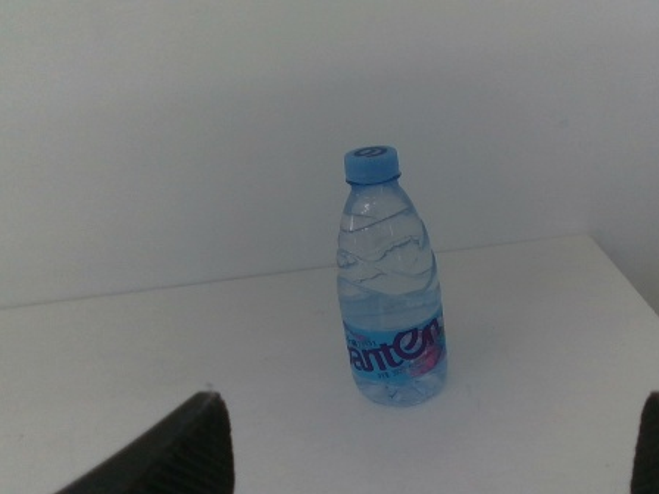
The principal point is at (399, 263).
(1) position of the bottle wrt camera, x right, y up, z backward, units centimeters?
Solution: (-0.6, -0.9, -39.5)
